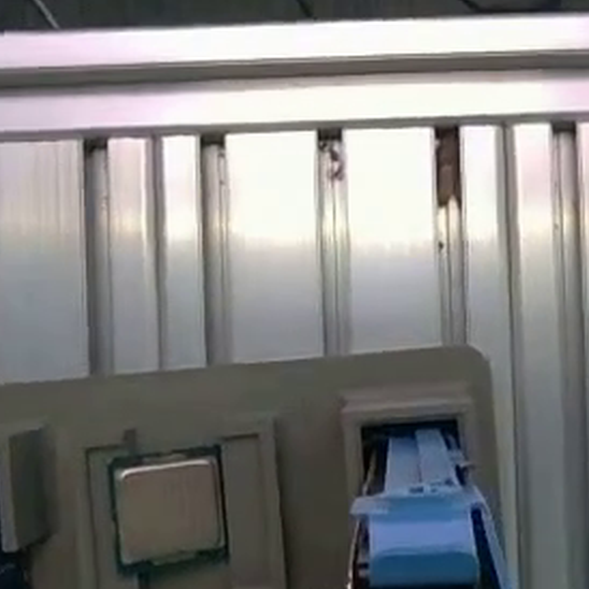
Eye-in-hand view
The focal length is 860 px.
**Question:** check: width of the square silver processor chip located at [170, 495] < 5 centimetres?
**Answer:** Yes.

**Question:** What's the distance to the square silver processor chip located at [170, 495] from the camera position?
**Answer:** The depth is 27.0 centimetres.

